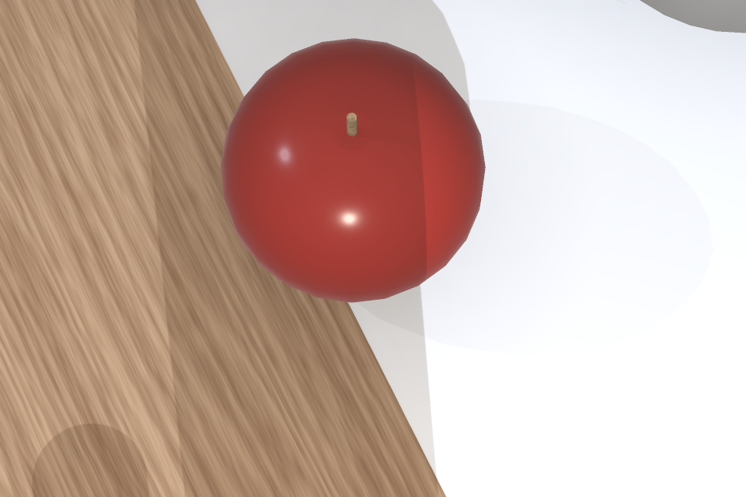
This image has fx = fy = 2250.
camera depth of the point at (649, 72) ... 624 mm
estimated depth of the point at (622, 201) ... 613 mm
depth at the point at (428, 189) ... 555 mm
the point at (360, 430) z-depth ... 595 mm
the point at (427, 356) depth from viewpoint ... 601 mm
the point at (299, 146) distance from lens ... 553 mm
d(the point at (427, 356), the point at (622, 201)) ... 69 mm
